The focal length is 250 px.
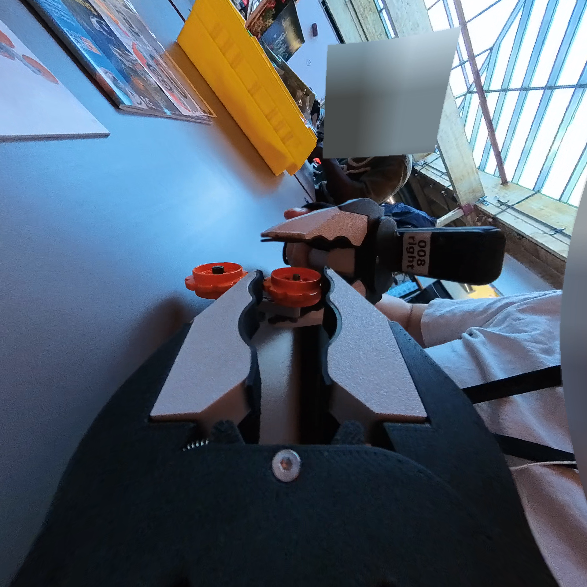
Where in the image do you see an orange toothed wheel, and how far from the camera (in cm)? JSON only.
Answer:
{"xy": [292, 286], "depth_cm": 13.6}

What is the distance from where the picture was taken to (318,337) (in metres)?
0.26

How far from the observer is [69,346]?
0.10m

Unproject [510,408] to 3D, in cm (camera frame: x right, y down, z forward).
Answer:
(22.1, 11.7, 25.1)

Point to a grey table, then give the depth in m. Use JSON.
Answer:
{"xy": [95, 222], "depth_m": 0.136}

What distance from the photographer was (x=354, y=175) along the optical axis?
4.001ft

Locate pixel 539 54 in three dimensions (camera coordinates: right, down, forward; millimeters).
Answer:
(4730, -4606, 4742)

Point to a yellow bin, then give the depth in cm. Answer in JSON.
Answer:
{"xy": [247, 86], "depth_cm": 43.4}

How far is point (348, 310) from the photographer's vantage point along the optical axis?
9.9 centimetres

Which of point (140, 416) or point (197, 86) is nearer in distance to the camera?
point (140, 416)

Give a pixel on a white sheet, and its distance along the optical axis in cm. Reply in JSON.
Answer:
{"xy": [31, 105], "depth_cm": 13.8}

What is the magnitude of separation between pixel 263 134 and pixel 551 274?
6315 mm

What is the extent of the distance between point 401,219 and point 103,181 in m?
1.22

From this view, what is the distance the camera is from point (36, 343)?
0.09 meters

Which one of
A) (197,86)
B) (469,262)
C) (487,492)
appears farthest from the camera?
(197,86)

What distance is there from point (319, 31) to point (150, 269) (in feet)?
13.48

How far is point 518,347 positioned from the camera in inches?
11.22

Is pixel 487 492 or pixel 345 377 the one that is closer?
pixel 487 492

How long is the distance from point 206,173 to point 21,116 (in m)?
0.15

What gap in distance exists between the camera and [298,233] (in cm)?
15.0

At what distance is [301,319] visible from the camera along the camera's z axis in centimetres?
16.6

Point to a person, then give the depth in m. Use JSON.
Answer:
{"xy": [365, 178], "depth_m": 1.152}
